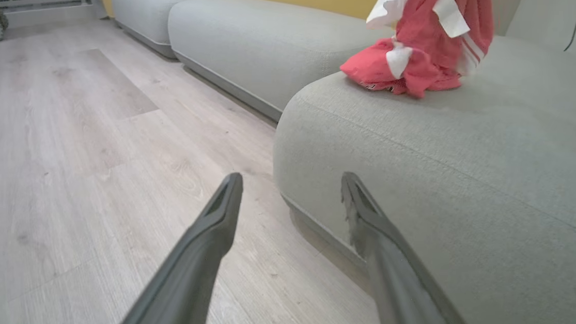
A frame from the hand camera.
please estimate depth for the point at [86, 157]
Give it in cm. 83.0 centimetres
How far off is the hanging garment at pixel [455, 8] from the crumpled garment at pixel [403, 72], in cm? 10.7 centimetres
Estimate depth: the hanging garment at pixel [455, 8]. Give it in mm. 326 millimetres
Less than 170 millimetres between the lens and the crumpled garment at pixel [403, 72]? No
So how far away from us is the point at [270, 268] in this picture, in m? 0.564 metres
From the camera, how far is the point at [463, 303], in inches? 13.4 inches
